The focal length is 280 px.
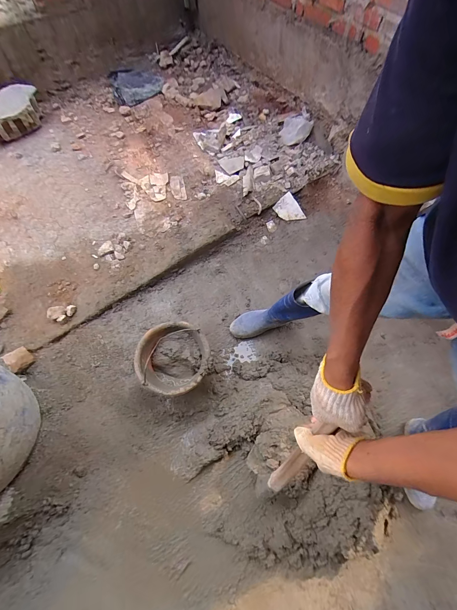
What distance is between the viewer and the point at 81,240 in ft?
4.469

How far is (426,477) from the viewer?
0.310m

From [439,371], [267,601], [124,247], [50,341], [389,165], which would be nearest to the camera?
[389,165]

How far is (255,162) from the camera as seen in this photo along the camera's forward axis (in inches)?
57.21

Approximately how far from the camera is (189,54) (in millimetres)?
1847

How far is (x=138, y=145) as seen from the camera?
1587 millimetres

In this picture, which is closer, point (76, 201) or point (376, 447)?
point (376, 447)

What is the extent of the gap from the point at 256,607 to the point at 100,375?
89.4 cm

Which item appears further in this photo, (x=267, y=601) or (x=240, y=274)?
(x=240, y=274)

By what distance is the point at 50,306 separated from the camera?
1.217 m

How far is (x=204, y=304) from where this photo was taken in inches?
47.63

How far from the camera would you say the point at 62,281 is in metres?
1.270

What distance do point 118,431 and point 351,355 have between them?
3.136 feet

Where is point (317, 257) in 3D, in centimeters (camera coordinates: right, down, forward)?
(41.9, -22.5, 130.9)

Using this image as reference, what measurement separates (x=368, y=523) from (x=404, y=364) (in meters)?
0.556

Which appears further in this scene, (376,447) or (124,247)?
(124,247)

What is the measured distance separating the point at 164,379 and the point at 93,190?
1114 millimetres

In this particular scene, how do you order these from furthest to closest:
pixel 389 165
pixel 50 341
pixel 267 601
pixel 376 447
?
pixel 50 341 > pixel 267 601 > pixel 376 447 > pixel 389 165

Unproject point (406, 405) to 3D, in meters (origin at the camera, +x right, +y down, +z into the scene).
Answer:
(0.649, 0.366, 1.008)

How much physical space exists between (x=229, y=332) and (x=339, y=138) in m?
1.130

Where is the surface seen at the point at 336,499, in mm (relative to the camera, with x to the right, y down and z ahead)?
(323, 582, 825)

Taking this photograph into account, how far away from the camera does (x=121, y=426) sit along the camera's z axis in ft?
3.338

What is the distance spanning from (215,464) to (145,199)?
127.1 cm
